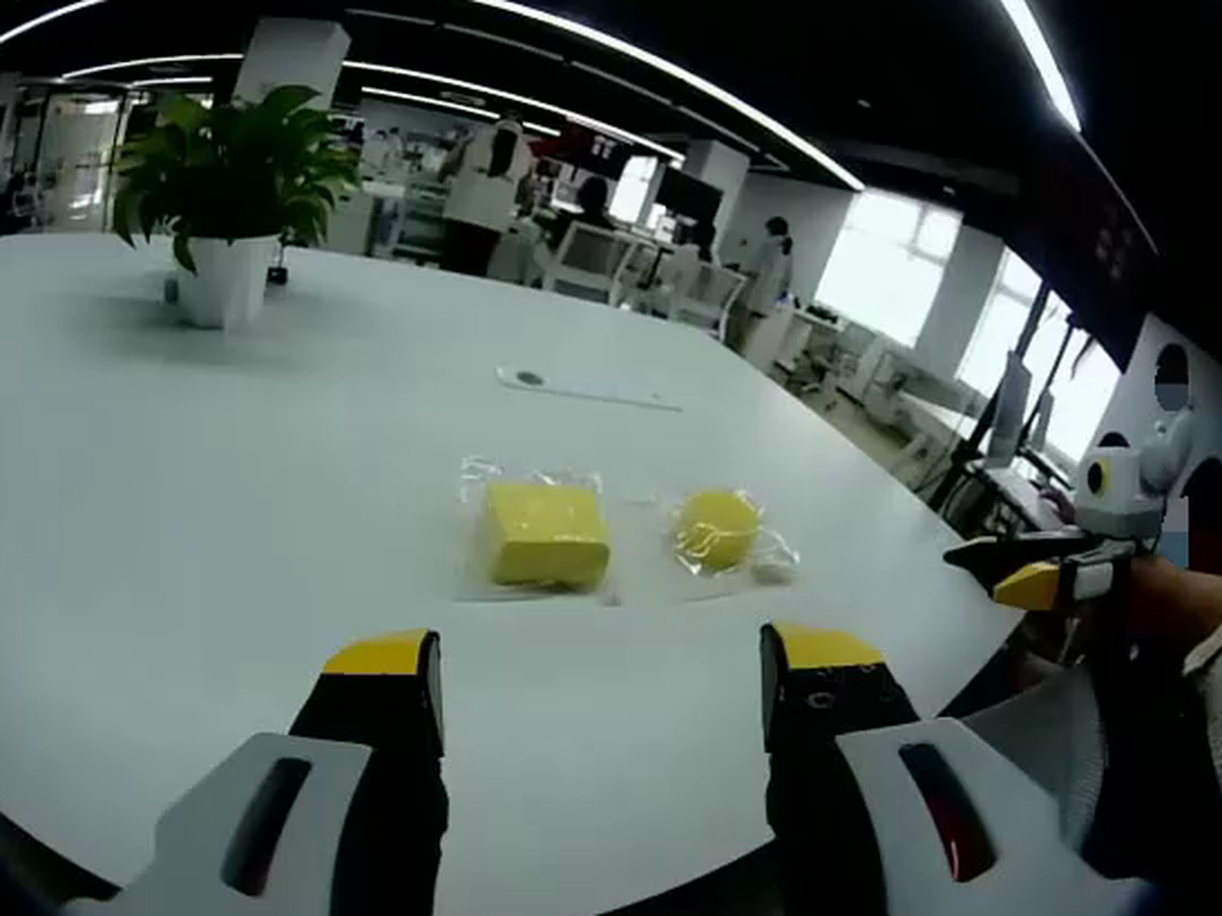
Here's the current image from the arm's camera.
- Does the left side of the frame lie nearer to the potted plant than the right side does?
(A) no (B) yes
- B
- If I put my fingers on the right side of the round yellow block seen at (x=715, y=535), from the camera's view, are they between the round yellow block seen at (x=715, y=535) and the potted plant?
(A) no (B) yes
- A
